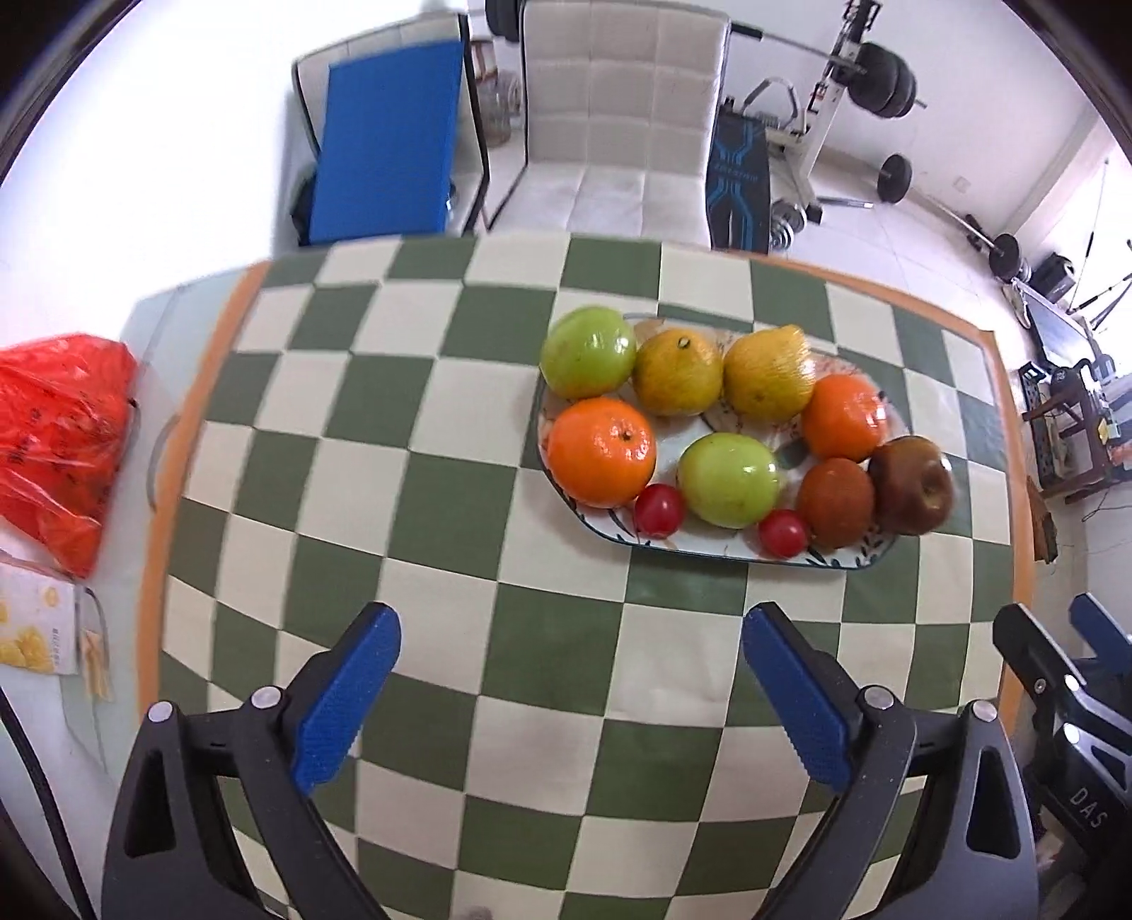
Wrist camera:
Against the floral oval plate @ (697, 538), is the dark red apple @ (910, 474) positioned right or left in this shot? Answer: Right.
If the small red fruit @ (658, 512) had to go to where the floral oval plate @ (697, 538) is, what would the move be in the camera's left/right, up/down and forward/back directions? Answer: Right by 2.7 centimetres, down by 1.6 centimetres, forward by 1.2 centimetres.
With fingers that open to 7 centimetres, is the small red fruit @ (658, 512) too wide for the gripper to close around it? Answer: No.
